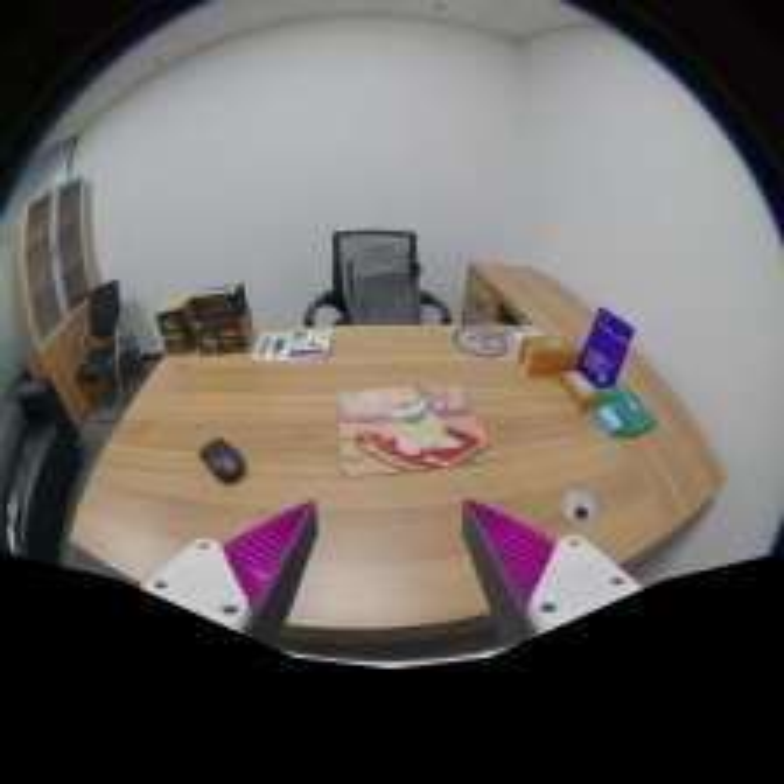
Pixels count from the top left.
What would the printed mat at pixel (411,432) measure tip to tip? 0.266 m
So which is further, the wooden table at pixel (334,526) or the black office chair at pixel (376,278)? The black office chair
Please tell me the depth of the purple upright sign at pixel (610,344) as seen from the camera. 0.621 m
At what distance from the camera does the small dark mouse at pixel (222,460) appear? 0.432 m
